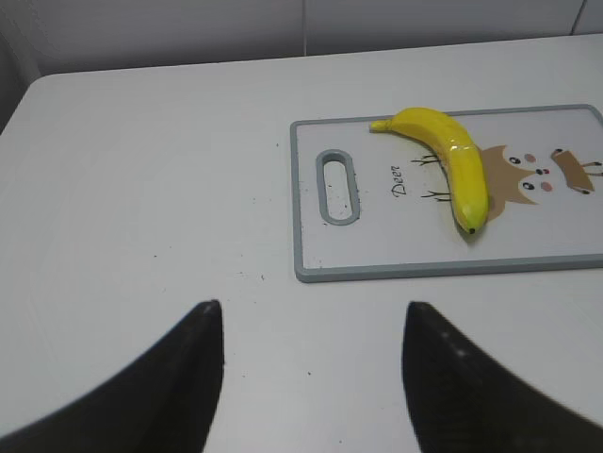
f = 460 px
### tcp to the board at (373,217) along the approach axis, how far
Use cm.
31.9 centimeters.

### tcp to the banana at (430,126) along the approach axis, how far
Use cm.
39.4 centimeters.

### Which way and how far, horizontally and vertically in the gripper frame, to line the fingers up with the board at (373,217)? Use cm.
6.3 centimeters to the right / 8.9 centimeters down.

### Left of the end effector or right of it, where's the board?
Right.

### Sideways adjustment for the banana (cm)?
12.9 centimeters to the right.

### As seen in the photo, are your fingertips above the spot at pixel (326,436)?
Yes.

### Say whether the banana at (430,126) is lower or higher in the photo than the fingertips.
Higher.

